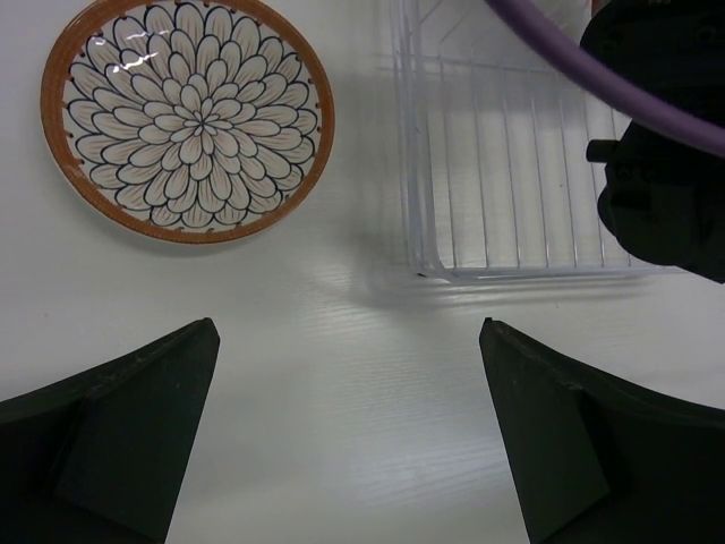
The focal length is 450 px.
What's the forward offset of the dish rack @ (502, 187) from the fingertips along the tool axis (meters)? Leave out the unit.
0.244

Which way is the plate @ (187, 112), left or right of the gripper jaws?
left

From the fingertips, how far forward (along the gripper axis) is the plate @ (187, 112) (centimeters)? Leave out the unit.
23.6

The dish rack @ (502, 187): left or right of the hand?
right

